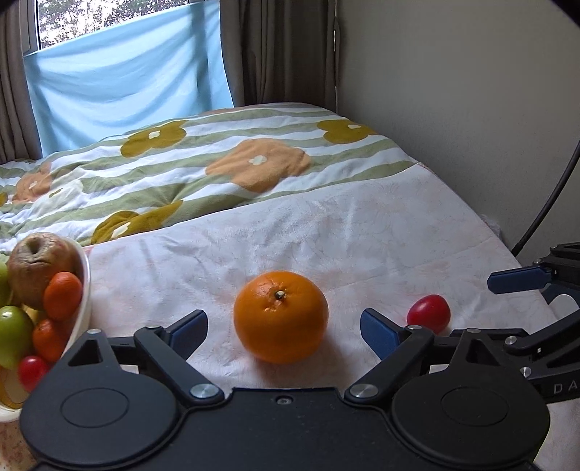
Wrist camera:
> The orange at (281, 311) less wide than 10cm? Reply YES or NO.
YES
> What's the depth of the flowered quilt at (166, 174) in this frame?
69.9cm
